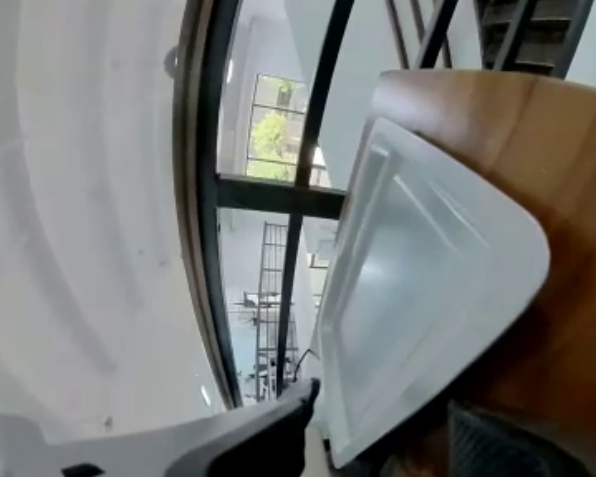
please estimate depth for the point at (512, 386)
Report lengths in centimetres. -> around 7.1 centimetres
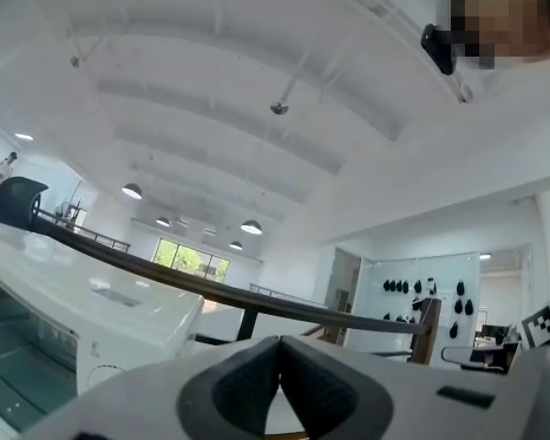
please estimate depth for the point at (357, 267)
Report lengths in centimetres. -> around 416.5 centimetres
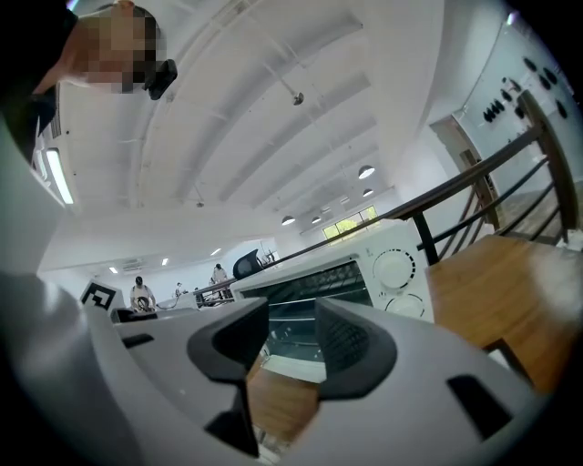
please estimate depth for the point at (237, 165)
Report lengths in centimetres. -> around 328.8 centimetres
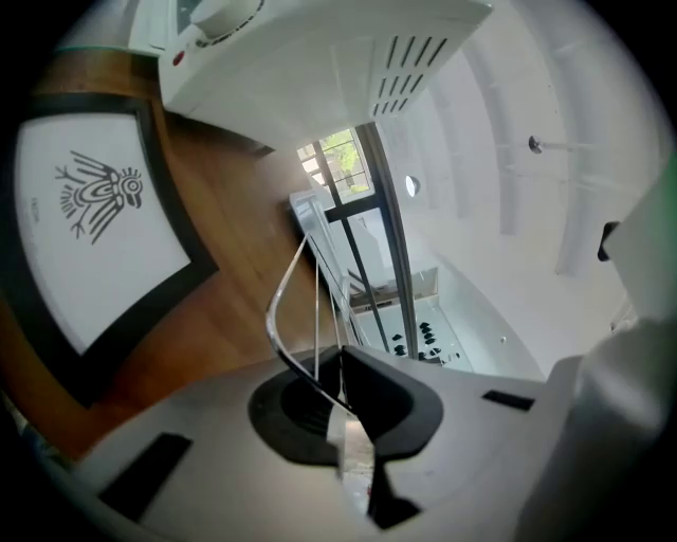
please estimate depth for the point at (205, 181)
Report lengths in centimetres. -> around 10.9 centimetres
